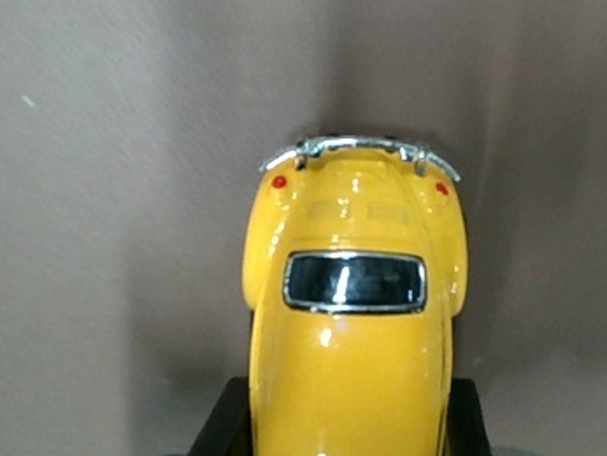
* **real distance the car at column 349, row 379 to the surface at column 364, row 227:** 2.8 centimetres.
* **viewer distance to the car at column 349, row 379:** 12.9 centimetres.
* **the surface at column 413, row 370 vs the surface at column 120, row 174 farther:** The surface at column 120, row 174.
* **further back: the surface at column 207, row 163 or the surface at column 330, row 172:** The surface at column 207, row 163.
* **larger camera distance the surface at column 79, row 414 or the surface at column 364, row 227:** The surface at column 79, row 414.
